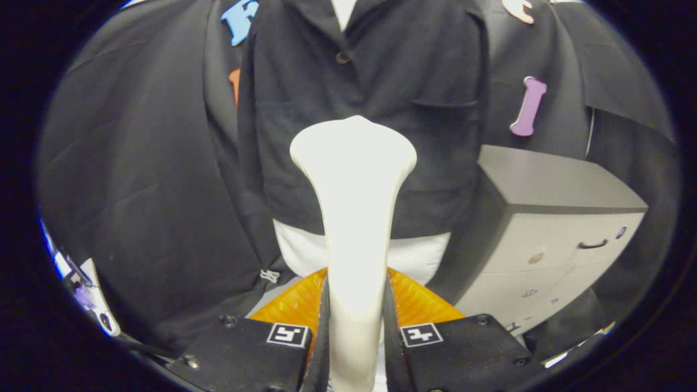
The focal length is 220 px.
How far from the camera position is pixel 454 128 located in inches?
10.81

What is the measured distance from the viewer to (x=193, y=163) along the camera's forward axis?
2.521 ft

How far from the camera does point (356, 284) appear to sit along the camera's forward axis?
11.0cm

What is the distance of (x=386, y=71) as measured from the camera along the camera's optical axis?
257 mm

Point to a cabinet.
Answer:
[548,233]

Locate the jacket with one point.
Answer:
(361, 93)

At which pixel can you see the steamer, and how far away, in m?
[354, 208], 0.127 m

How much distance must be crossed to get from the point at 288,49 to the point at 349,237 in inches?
13.26

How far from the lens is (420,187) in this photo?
313mm

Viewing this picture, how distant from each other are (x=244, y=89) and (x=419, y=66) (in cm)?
30.7

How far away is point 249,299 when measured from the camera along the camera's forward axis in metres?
1.223

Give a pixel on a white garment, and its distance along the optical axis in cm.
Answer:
(421, 254), 37.2 cm

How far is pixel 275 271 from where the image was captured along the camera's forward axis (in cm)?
141.7

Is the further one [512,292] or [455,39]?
[512,292]

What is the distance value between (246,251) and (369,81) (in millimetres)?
1254

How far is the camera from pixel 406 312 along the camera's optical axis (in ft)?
0.285

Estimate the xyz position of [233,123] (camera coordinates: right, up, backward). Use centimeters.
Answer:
(-51.5, 35.7, -81.0)

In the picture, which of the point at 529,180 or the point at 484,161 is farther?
the point at 484,161

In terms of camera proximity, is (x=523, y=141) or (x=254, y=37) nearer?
(x=254, y=37)

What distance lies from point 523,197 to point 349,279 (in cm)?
28.5

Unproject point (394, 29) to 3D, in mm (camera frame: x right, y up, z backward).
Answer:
(64, 282, -220)
